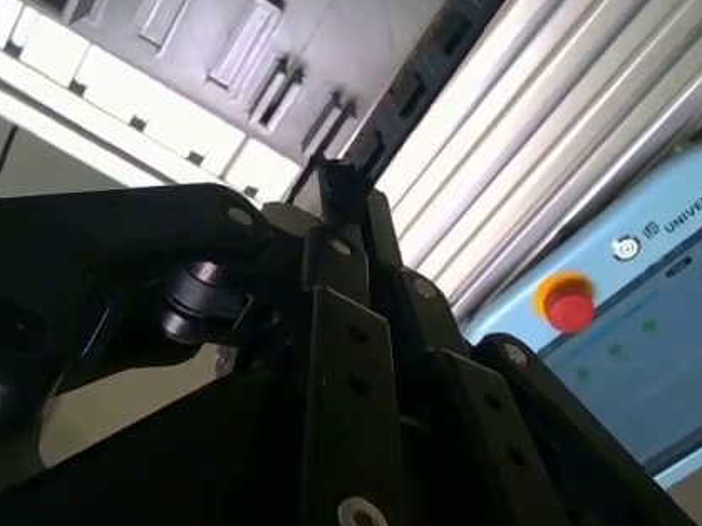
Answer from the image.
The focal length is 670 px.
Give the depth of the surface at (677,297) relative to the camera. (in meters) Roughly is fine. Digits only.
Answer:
0.44
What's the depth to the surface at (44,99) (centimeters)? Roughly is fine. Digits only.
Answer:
38
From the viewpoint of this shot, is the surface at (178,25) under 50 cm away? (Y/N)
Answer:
Y
